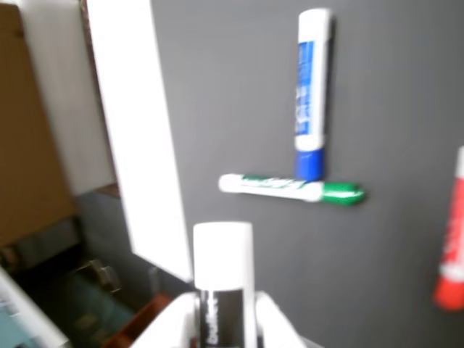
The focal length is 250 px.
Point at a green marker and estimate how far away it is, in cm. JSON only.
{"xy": [289, 188], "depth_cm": 22.6}
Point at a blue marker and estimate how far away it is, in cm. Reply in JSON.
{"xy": [312, 108], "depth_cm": 19.6}
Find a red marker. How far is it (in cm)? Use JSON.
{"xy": [454, 254], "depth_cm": 15.5}
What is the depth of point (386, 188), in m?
0.19
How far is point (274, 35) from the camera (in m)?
0.20
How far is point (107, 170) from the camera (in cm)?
68.8
